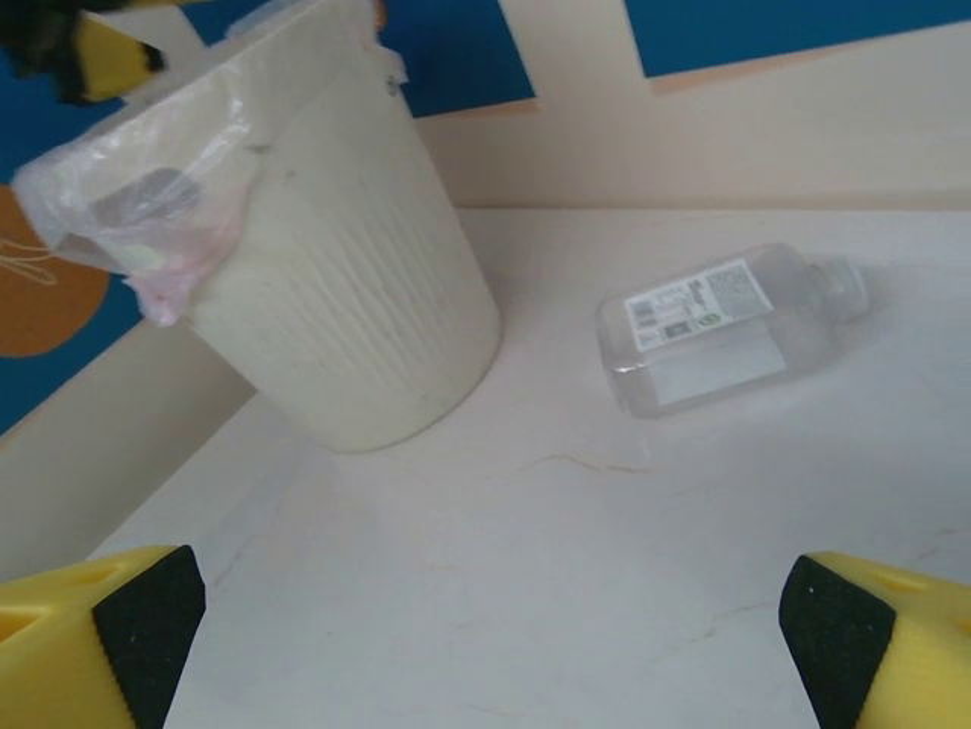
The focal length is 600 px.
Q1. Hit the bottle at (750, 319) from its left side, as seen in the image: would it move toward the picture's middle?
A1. no

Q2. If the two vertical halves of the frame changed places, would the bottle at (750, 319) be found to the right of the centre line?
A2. no

